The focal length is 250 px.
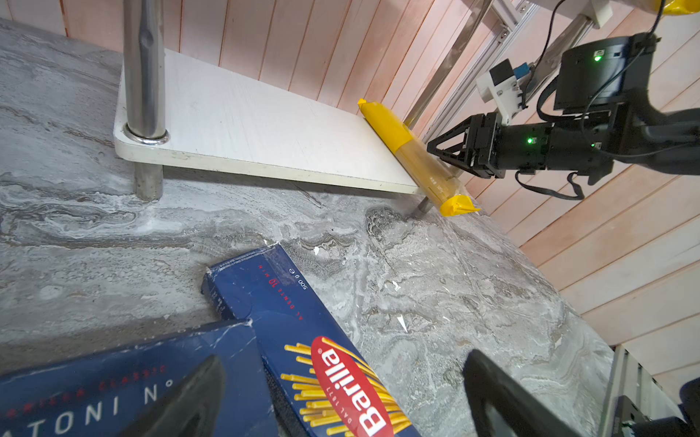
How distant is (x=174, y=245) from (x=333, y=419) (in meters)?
0.191

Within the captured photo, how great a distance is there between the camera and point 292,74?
55.2cm

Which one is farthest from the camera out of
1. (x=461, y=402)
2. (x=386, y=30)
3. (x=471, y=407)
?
(x=386, y=30)

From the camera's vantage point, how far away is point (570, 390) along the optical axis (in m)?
0.375

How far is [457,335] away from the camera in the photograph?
32.8 centimetres

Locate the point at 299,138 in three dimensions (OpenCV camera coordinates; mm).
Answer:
(-68, -98, 325)

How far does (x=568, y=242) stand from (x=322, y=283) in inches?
28.08

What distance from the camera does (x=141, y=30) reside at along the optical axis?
0.508 feet

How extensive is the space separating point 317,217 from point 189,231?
15.5 cm

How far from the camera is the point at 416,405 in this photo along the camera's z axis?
23.6 centimetres

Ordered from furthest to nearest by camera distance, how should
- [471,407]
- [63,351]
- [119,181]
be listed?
1. [119,181]
2. [63,351]
3. [471,407]

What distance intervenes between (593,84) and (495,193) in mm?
546

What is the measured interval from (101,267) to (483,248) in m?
0.616

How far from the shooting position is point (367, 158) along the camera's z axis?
0.393 m

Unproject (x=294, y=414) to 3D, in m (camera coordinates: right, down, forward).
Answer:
(-0.037, 0.120, 0.157)

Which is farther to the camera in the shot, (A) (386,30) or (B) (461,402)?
(A) (386,30)

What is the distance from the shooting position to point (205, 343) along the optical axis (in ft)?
0.419

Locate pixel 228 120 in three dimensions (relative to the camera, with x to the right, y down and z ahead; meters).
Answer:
(-0.137, -0.103, 0.274)

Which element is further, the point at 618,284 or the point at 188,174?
the point at 618,284

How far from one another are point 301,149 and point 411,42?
1.713ft

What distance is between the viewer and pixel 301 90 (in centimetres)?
58.6

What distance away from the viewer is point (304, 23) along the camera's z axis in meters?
0.499

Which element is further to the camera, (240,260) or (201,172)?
(201,172)
